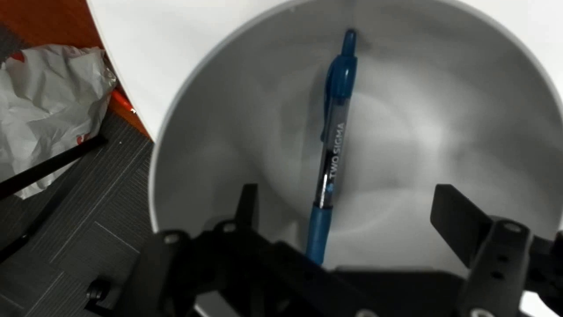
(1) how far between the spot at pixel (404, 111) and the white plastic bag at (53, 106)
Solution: About 31.2 in.
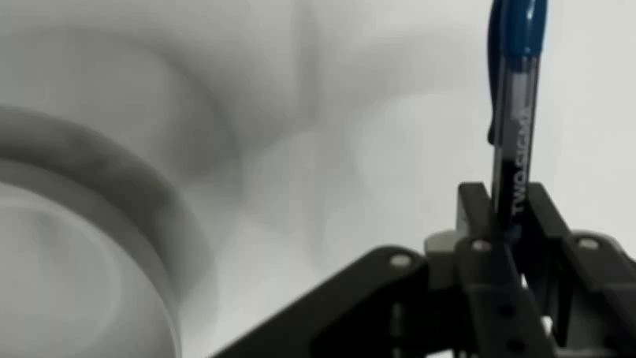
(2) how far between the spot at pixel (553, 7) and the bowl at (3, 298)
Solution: About 12.1 in.
